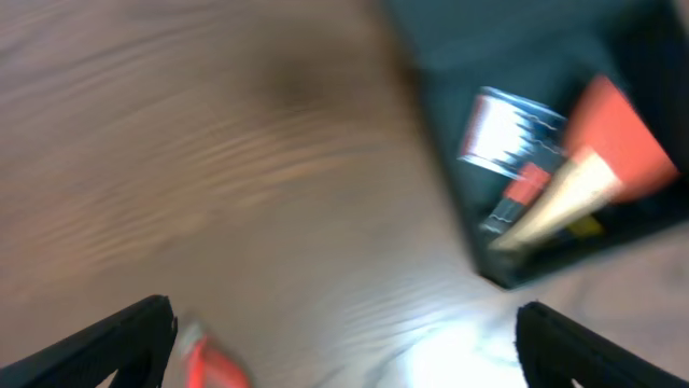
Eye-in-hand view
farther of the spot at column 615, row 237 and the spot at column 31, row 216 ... the spot at column 31, row 216
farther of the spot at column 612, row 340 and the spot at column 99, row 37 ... the spot at column 99, row 37
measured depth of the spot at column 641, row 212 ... 30.2 centimeters
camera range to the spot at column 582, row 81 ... 32.7 centimeters
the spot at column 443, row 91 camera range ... 33.4 centimeters
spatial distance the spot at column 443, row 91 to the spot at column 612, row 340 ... 27.6 centimeters
